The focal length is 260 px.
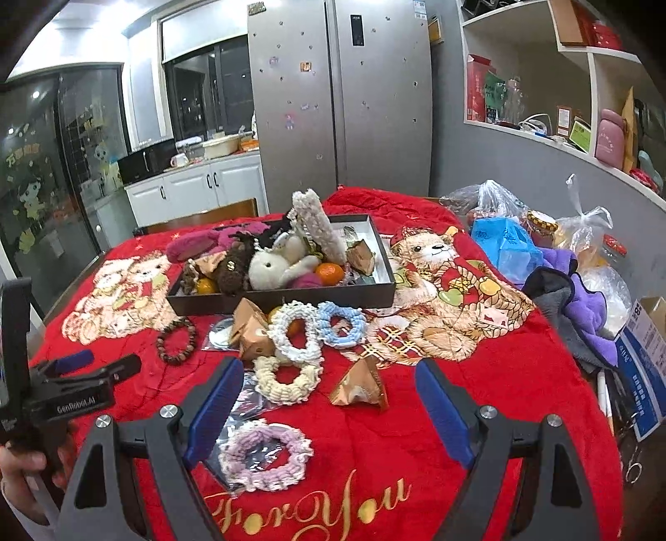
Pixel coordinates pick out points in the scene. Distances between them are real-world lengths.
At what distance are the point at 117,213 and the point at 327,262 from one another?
238.1 cm

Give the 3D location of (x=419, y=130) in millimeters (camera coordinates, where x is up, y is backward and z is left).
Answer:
(798, -1067, -464)

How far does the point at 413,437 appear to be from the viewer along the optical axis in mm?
188

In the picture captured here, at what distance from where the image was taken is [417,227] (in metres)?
0.462

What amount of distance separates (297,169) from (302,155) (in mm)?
83

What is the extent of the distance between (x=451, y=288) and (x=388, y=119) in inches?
43.14

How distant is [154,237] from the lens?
0.567 m

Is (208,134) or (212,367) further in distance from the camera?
(208,134)

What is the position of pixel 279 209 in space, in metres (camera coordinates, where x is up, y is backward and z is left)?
(0.434, -1.370, 0.272)

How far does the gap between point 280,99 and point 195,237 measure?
1036 mm

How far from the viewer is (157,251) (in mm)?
503

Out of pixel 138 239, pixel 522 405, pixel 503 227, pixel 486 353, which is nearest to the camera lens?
pixel 522 405

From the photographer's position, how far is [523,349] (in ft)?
0.783

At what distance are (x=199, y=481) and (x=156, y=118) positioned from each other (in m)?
2.560

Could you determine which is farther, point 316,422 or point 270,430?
point 316,422

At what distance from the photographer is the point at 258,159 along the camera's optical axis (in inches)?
60.50

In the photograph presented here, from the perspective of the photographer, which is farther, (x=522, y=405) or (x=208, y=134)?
(x=208, y=134)

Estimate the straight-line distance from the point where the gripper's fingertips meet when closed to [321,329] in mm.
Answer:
141

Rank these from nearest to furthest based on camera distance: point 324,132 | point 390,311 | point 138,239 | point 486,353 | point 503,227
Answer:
point 486,353 < point 390,311 < point 503,227 < point 138,239 < point 324,132

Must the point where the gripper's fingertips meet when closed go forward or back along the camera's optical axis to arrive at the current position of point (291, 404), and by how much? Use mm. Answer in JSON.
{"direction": "forward", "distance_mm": 87}

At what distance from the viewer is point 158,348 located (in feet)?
0.908

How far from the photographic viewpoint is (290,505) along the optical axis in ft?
0.479

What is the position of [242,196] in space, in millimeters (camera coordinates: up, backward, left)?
(659, -1693, 615)

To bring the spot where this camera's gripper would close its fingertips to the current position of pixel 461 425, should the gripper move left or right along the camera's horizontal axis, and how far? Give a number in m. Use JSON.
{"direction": "right", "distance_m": 0.042}

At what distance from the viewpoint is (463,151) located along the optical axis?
0.912m

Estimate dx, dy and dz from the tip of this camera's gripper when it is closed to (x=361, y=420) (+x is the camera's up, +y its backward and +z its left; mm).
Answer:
(-83, -78, -28)

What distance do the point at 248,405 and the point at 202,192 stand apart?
1.858 m
